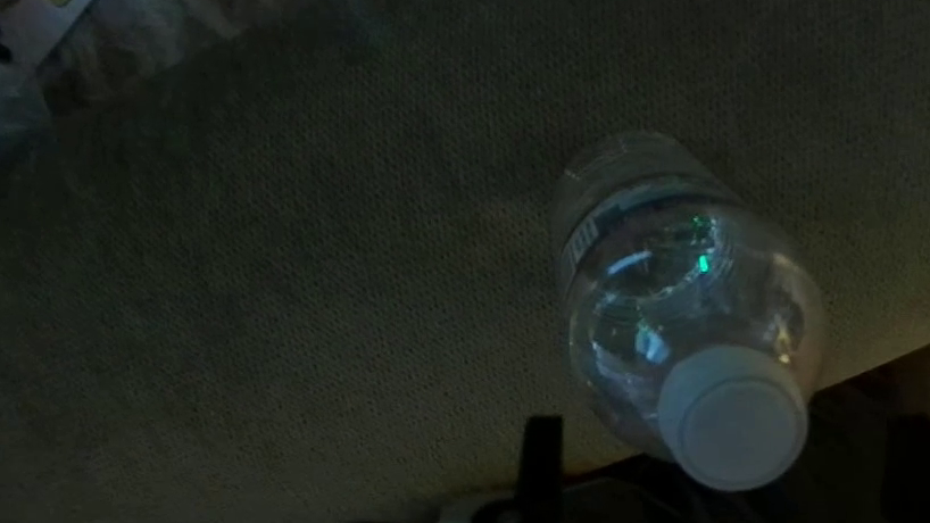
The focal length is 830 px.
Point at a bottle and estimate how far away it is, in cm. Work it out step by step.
Pixel: (691, 297)
Edge pixels: (597, 411), (763, 219)
Span in the image = √((763 - 597)² + (411 - 219)²) = 254 px
Actual span ≈ 6.2 cm
Depth = focal length · actual span / span in the image = 830 · 6.2 / 254 = 20.3 cm
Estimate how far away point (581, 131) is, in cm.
34.1
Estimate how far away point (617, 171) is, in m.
0.290
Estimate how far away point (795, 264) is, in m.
0.198
